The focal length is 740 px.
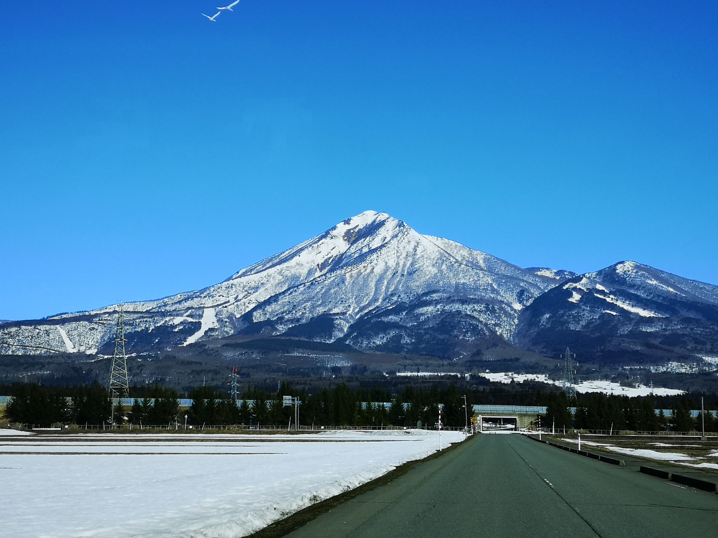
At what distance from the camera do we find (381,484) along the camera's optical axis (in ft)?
86.2

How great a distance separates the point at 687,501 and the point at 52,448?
52.3 meters

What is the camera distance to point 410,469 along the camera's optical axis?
115 ft

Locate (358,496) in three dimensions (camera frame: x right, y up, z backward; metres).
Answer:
(-0.02, -6.80, -22.17)

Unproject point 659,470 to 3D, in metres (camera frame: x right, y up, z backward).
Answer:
(13.11, -8.80, -32.44)

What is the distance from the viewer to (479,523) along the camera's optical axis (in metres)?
16.2

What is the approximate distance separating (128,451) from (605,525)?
4513 cm

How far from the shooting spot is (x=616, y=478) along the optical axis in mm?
29391

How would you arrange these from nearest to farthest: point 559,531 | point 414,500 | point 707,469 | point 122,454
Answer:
point 559,531 < point 414,500 < point 707,469 < point 122,454

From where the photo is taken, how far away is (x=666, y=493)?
23422 mm

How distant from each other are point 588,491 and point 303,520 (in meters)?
10.4

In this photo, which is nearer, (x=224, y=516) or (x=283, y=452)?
(x=224, y=516)

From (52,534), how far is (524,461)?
31.2 metres

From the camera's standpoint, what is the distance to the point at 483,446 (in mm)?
71875

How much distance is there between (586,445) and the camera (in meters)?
77.8

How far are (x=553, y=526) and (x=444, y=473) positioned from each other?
16.6m

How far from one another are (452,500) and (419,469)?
14501 millimetres

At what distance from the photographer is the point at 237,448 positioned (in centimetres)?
6234

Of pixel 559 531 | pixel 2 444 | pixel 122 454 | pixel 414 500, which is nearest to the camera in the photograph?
pixel 559 531

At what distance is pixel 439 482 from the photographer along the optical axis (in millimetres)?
26719

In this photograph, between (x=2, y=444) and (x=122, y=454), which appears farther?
(x=2, y=444)

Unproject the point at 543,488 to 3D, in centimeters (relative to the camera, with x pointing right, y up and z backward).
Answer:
(601, -715, -2419)

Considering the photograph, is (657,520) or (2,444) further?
(2,444)
